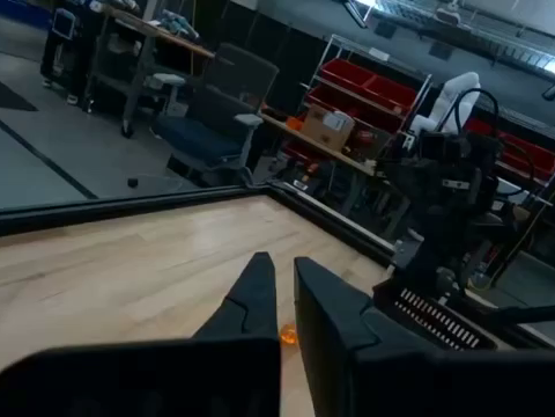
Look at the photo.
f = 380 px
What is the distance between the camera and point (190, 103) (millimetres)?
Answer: 2852 millimetres
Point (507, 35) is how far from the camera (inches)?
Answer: 166.3 inches
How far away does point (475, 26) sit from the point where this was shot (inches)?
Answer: 169.2 inches
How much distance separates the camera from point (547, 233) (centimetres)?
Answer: 448.1 centimetres
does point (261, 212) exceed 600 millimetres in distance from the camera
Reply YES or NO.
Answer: YES
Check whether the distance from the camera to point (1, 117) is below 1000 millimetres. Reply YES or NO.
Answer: NO
